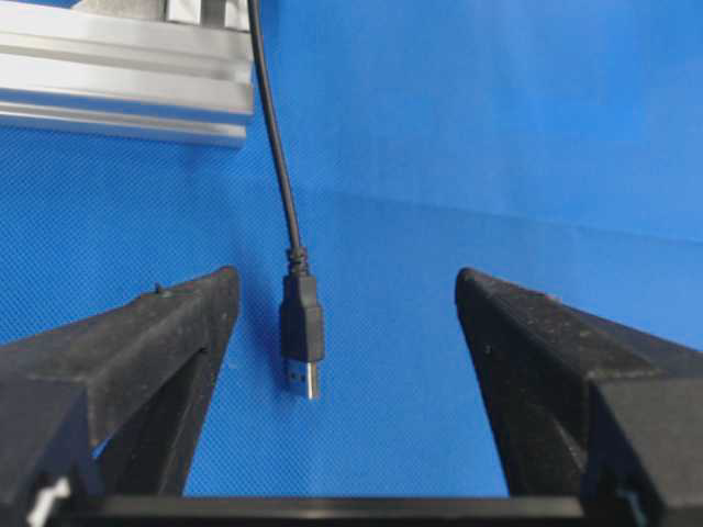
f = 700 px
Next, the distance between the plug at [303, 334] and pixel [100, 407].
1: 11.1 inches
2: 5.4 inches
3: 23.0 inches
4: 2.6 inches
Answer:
2
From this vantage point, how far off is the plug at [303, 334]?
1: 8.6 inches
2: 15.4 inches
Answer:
1
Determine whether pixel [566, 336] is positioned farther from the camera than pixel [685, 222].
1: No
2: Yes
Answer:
1
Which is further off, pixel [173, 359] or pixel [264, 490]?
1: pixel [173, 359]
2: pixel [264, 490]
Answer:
2
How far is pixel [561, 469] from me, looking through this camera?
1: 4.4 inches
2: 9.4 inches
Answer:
1
